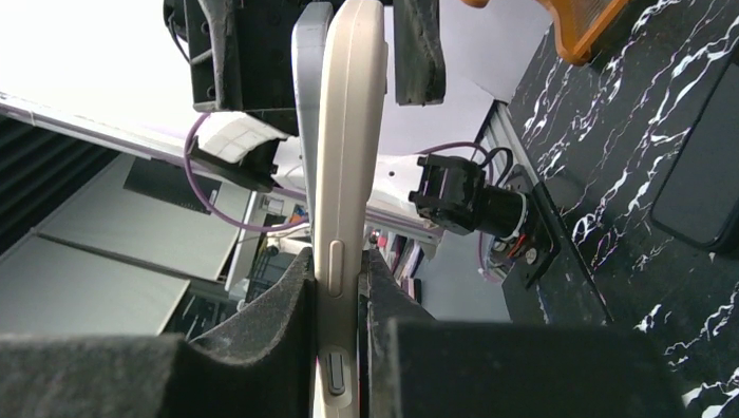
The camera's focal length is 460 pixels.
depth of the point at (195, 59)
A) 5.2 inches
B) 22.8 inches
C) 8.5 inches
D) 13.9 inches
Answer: C
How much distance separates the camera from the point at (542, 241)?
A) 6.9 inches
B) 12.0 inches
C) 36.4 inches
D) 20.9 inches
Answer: D
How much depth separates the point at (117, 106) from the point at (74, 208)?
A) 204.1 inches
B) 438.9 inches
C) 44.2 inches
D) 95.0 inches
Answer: D
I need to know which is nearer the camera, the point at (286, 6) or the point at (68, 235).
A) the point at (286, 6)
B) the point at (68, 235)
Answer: A
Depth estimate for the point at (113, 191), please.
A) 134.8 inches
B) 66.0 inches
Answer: A
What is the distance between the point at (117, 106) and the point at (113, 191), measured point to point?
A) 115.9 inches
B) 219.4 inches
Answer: A
